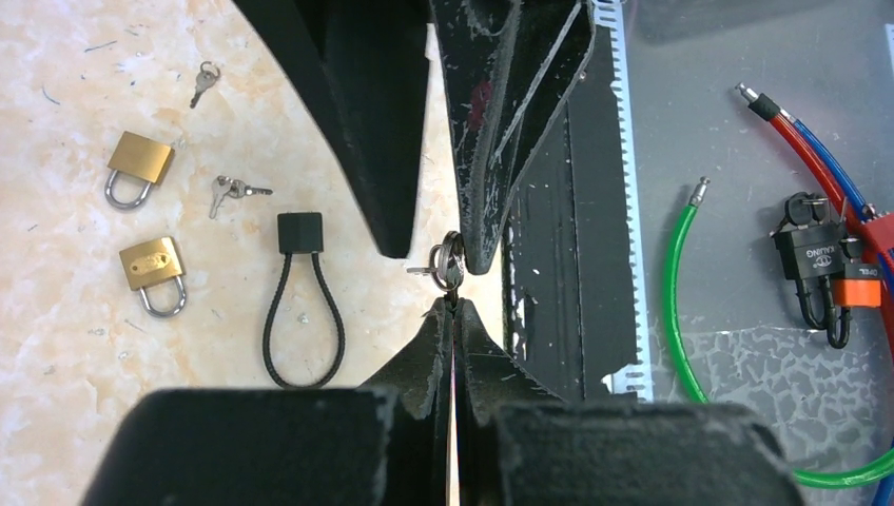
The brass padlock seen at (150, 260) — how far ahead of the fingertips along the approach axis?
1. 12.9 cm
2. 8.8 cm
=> 1. 12.9 cm
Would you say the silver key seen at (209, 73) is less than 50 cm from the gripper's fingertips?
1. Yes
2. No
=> 1. Yes
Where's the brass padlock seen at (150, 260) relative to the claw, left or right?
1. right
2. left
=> 2. left
